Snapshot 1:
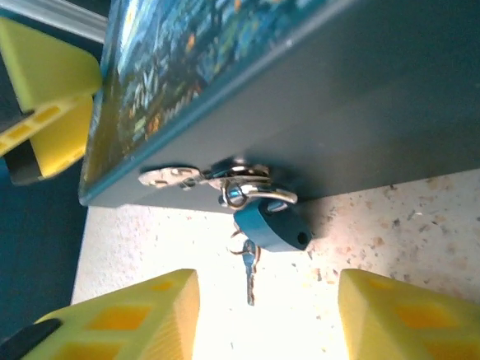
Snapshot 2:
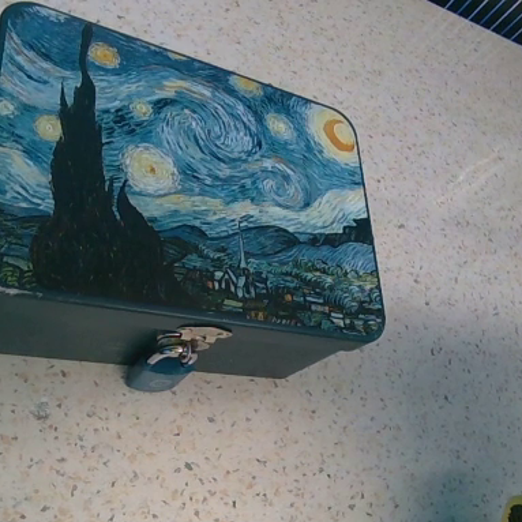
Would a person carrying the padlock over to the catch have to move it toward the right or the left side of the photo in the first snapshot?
left
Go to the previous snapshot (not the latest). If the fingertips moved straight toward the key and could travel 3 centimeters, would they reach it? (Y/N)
N
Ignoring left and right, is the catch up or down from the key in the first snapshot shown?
up
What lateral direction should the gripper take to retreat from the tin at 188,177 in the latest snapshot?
right
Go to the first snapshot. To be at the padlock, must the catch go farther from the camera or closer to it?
farther
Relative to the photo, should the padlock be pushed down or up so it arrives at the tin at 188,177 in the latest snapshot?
up
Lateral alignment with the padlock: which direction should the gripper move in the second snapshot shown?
left
